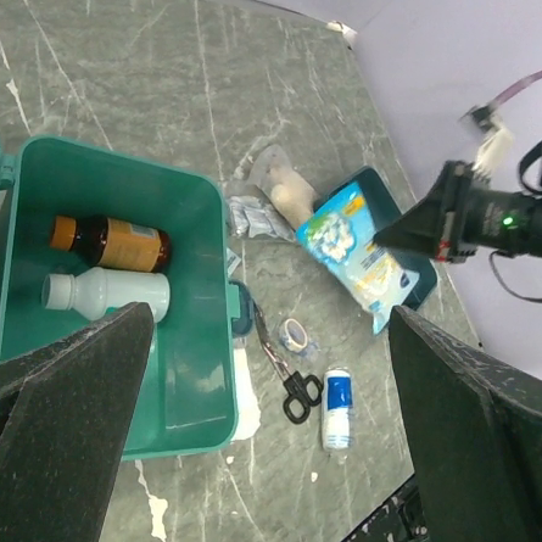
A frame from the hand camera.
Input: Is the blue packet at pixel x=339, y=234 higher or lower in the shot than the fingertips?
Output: higher
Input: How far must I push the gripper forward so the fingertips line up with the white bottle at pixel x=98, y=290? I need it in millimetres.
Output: 147
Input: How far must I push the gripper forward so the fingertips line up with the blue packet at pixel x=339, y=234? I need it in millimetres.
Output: 270
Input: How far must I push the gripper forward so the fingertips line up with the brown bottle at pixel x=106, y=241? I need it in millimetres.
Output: 190
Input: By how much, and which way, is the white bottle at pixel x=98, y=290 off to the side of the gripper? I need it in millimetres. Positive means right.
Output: -159
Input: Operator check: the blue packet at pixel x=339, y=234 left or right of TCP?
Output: right
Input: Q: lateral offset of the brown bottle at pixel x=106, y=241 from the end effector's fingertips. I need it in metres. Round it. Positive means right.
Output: -0.16
